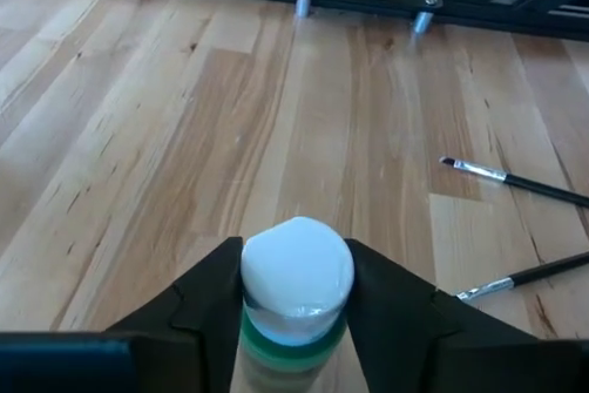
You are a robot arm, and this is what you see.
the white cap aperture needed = 25 millimetres
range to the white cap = 89 millimetres
